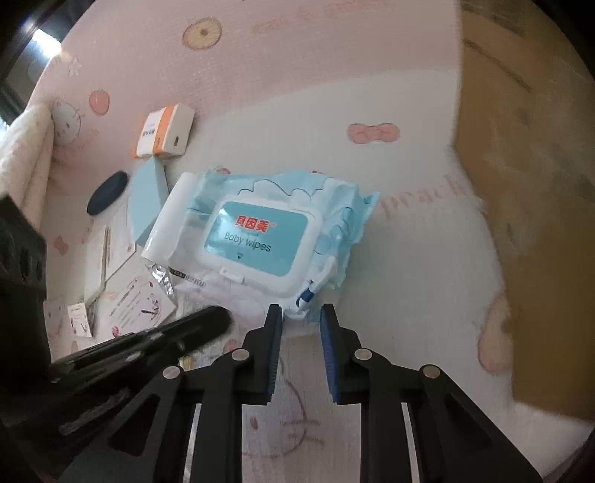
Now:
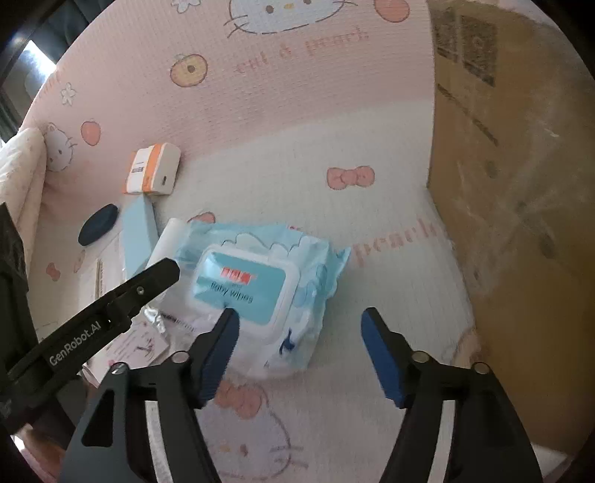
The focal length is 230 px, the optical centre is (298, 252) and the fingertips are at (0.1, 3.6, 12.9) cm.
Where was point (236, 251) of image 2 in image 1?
[253, 199]
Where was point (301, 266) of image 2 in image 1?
[325, 211]
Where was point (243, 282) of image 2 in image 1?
[260, 231]
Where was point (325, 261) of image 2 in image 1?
[352, 204]
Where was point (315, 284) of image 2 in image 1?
[340, 228]
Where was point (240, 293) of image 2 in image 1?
[257, 242]
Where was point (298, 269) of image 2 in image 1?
[321, 214]
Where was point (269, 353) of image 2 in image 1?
[287, 309]
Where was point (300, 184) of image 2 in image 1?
[321, 138]
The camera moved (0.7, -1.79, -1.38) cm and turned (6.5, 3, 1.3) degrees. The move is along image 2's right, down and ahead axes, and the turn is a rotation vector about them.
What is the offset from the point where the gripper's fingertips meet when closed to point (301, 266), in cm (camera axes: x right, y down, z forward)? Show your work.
Match in image 1: (325, 211)
Lens distortion: small
With the camera's turn undone = (325, 211) rotated by (-6.5, -3, -1.3) degrees = (312, 237)
Disparity in y = 237 - 266 = -29 px
Pixels from centre = 237 - 252 = -15 px
Depth = (focal length · move down - pixels from centre · move ahead) / disparity = (230 · (-1.79) - (-15) · (-1.38)) / (-29) = (-411.7 - 20.7) / (-29) = -432.4 / (-29) = 14.9 cm
Right of the camera = (x - centre x) · depth / focal length = (301 - 298) · 14.9 / 230 = 0.2 cm
Down from the camera = (y - centre y) · depth / focal length = (266 - 252) · 14.9 / 230 = 0.9 cm
Offset = (right, down, depth) - fingertips = (0.2, 0.9, 14.9) - (0.1, 3.6, 12.9) = (0.1, -2.7, 2.0) cm
Between the fingers? no
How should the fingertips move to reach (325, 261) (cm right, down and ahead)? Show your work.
Match in image 1: (352, 204)
Lens distortion: small
With the camera's turn undone = (352, 204) rotated by (-6.5, -3, -1.3) degrees = (338, 230)
Disparity in y = 230 - 261 = -31 px
Pixels from centre = 230 - 252 = -22 px
Depth = (focal length · move down - pixels from centre · move ahead) / disparity = (230 · (-1.79) - (-22) · (-1.38)) / (-31) = (-411.7 - 30.36) / (-31) = -442.06 / (-31) = 14.3 cm
Right of the camera = (x - centre x) · depth / focal length = (325 - 298) · 14.3 / 230 = 1.7 cm
Down from the camera = (y - centre y) · depth / focal length = (261 - 252) · 14.3 / 230 = 0.6 cm
Offset = (right, down, depth) - fingertips = (1.7, 0.6, 14.3) - (0.1, 3.6, 12.9) = (1.6, -3.0, 1.4) cm
Between the fingers? no
